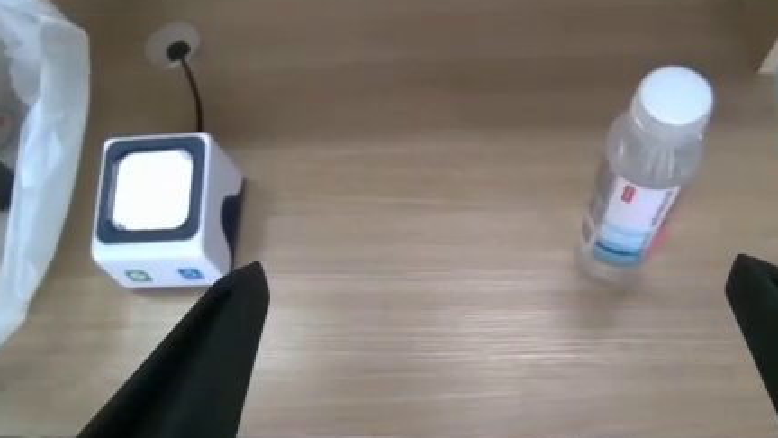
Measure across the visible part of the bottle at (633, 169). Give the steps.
Real span ~ 4.7 cm
Edge pixels: (603, 160), (682, 186)
Span in the image = sqrt((682 - 603)**2 + (186 - 160)**2) = 83 px
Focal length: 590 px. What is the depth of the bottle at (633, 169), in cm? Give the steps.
Distance = focal length * real span / span in the image = 590 * 4.7 / 83 = 33.4 cm
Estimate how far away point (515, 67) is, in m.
0.569
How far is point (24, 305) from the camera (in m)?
0.449
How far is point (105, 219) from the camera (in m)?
0.469
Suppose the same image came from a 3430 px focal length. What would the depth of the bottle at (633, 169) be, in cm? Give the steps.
Distance = focal length * real span / span in the image = 3430 * 4.7 / 83 = 194.2 cm
